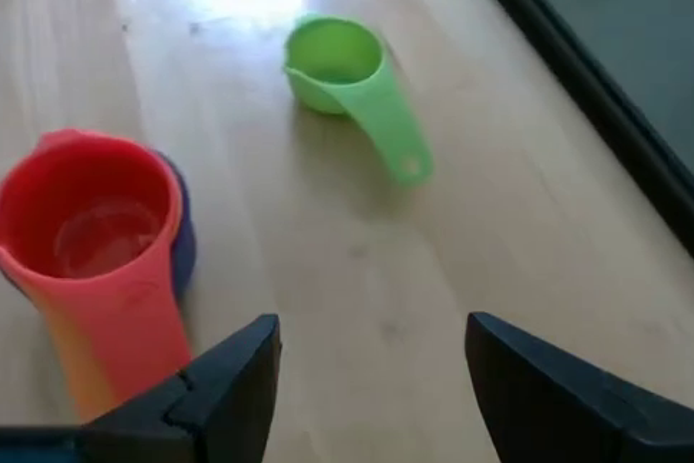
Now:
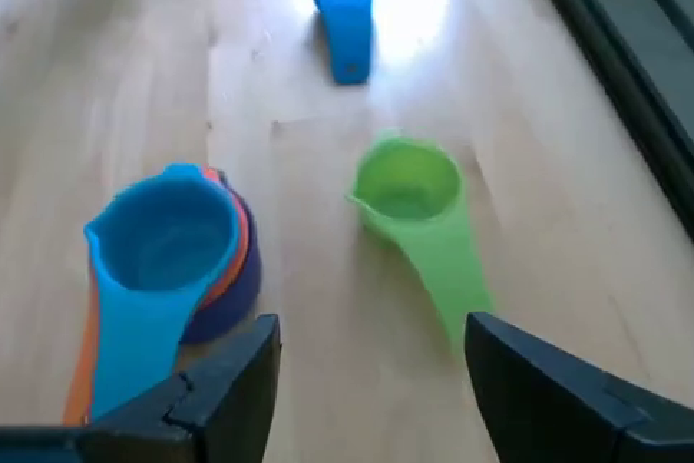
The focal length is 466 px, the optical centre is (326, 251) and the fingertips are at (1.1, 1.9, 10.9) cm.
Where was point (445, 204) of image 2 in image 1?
[373, 67]
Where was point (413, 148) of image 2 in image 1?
[335, 22]
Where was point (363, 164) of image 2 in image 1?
[291, 38]
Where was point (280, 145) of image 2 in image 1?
[201, 41]
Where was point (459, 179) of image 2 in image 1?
[380, 48]
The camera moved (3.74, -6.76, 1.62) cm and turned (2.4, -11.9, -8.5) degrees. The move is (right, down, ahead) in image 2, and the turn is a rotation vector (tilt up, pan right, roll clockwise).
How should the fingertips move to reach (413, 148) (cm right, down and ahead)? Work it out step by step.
Same point in image 1: (335, 22)
Lens distortion: small
Without the rotation = (335, 22) rotated by (-2.4, 11.9, 8.5) degrees = (465, 50)
Parallax in y = 50 − 148 = -98 px
Pixels from centre = 50 − 251 = -201 px
Depth = (focal length × move down − pixels from centre × move ahead) ÷ parallax = (466 × (-6.76) − (-201) × 1.62) ÷ (-98) = (-3150.16 − (-325.62)) ÷ (-98) = -2824.54 ÷ (-98) = 28.8 cm
Right of the camera = (x − centre x) × depth ÷ focal length = (413 − 326) × 28.8 ÷ 466 = 5.4 cm
Down from the camera = (y − centre y) × depth ÷ focal length = (148 − 251) × 28.8 ÷ 466 = -6.4 cm
From the fingertips = (right, down, depth) − fingertips = (5.4, -6.4, 28.8) − (1.1, 1.9, 10.9) = (4.3, -8.3, 17.9) cm
Would closing now pinch that exact spot? no
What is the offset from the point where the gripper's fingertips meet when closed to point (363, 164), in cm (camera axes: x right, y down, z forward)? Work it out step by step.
Same point in image 1: (291, 38)
Lens distortion: small
Without the rotation = (291, 38) rotated by (-2.4, 11.9, 8.5) degrees = (418, 63)
Parallax in y = 63 − 164 = -101 px
Pixels from centre = 63 − 251 = -188 px
Depth = (focal length × move down − pixels from centre × move ahead) ÷ parallax = (466 × (-6.76) − (-188) × 1.62) ÷ (-101) = (-3150.16 − (-304.56)) ÷ (-101) = -2845.6 ÷ (-101) = 28.2 cm
Right of the camera = (x − centre x) × depth ÷ focal length = (363 − 326) × 28.2 ÷ 466 = 2.2 cm
Down from the camera = (y − centre y) × depth ÷ focal length = (164 − 251) × 28.2 ÷ 466 = -5.3 cm
From the fingertips = (right, down, depth) − fingertips = (2.2, -5.3, 28.2) − (1.1, 1.9, 10.9) = (1.1, -7.2, 17.3) cm
Would closing now pinch that exact spot? no
